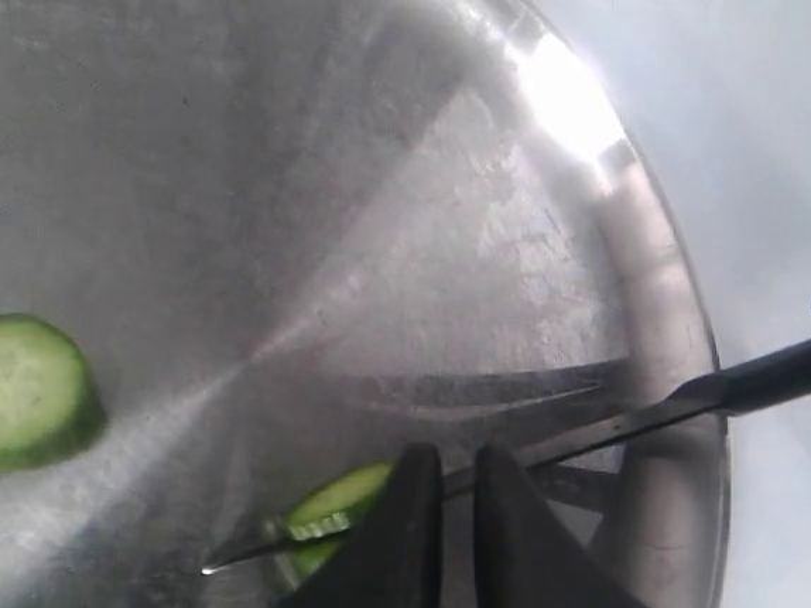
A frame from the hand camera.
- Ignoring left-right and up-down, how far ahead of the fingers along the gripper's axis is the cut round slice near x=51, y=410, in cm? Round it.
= 1
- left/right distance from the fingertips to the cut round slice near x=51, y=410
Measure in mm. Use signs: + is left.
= 73
